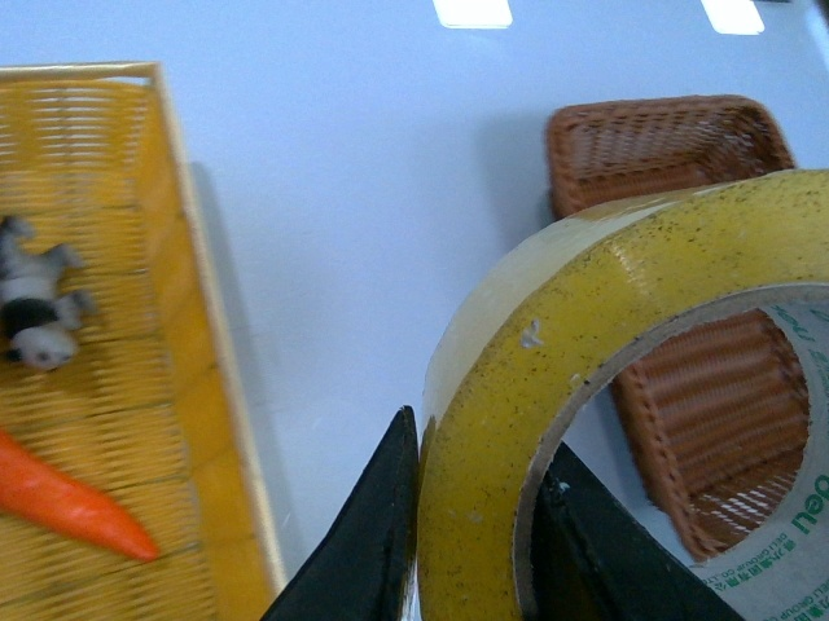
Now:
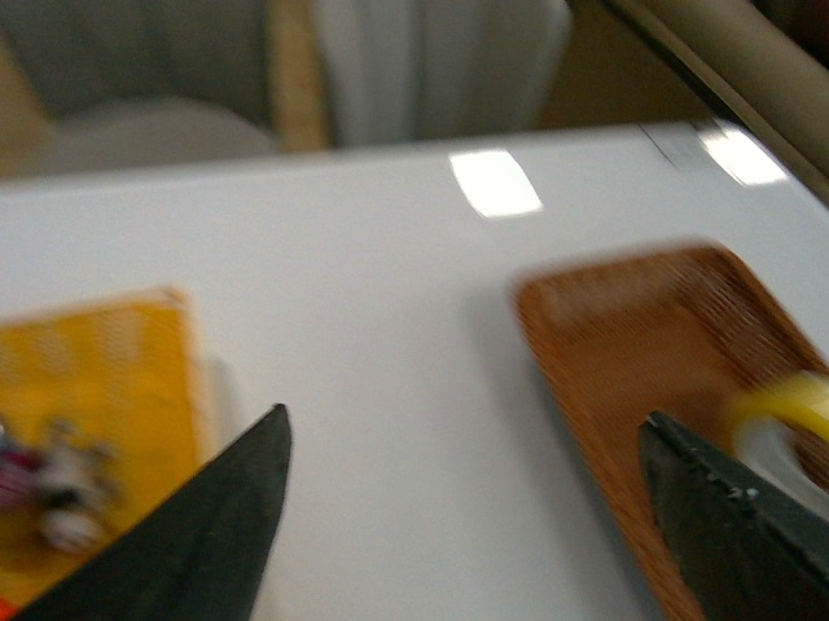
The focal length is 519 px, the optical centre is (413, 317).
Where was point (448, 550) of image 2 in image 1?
hidden
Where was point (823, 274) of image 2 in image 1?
out of view
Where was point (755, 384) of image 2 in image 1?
hidden
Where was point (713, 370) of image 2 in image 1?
hidden
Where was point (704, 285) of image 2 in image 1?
[727, 142]
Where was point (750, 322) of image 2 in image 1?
hidden
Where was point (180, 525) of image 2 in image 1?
on the gripper
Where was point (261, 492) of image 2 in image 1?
on the gripper
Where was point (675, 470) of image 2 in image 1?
on the gripper
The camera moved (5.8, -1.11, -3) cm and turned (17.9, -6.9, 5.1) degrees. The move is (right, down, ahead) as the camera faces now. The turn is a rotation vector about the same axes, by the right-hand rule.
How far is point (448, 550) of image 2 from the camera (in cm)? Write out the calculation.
In image 1: hidden, so can't triangulate
Depth by eye: about 37.2 cm
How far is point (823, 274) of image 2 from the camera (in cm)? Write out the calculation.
In image 1: out of view, so can't triangulate
Depth by eye: about 59.7 cm
